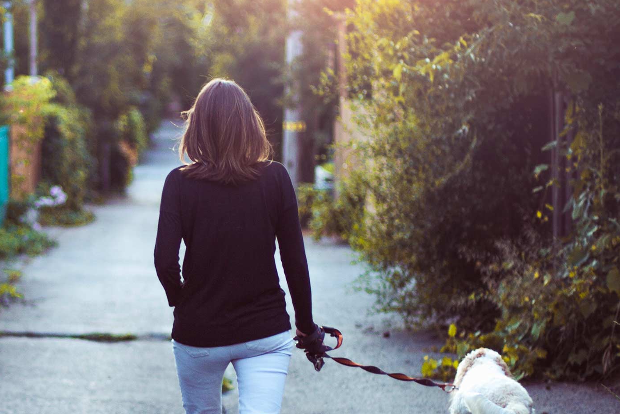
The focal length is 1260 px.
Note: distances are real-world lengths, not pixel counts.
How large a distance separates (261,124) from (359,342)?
19.2ft

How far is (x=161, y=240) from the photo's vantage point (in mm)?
4653

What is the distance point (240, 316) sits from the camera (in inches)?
180

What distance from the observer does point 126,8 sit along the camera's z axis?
34304 millimetres

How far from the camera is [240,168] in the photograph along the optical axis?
4.62 metres

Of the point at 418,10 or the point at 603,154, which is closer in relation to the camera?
the point at 603,154

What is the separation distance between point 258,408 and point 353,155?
27.8ft

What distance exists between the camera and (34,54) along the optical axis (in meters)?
26.6

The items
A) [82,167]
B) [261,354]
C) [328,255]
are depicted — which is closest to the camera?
[261,354]

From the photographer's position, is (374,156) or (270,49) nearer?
(374,156)

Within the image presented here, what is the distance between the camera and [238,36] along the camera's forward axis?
31482 mm

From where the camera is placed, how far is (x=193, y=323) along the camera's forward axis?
459 centimetres

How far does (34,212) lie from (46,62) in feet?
30.4

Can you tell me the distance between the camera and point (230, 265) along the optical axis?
180 inches

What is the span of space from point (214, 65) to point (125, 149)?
3.19 metres

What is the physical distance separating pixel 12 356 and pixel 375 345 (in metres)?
2.88

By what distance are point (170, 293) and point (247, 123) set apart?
27.1 inches

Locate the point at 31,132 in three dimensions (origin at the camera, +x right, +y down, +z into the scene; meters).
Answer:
(-4.77, -1.28, 21.36)

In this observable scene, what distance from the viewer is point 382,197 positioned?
10.6 meters

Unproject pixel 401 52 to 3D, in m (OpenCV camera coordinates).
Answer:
(0.73, -1.25, 10.22)

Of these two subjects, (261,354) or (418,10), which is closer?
(261,354)

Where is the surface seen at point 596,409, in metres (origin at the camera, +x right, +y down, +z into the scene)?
(1.65, 1.17, 7.36)

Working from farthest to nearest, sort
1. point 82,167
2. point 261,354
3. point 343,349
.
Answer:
1. point 82,167
2. point 343,349
3. point 261,354
